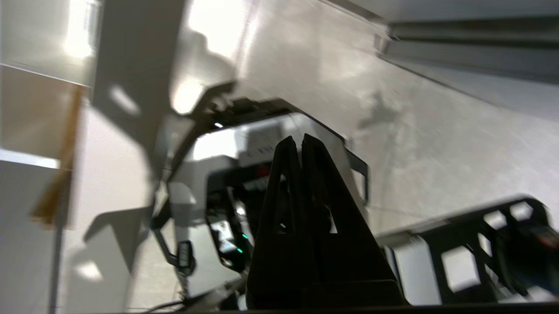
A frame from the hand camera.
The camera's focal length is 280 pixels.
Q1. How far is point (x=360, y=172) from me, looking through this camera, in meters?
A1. About 0.865 m.

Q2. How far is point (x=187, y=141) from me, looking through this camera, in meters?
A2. About 0.872 m.

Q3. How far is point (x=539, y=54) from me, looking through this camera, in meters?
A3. About 0.375 m.

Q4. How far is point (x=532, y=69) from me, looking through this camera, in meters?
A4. About 0.382 m.

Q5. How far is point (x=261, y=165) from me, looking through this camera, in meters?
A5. About 0.706 m.

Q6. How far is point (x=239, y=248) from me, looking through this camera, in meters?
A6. About 0.776 m.

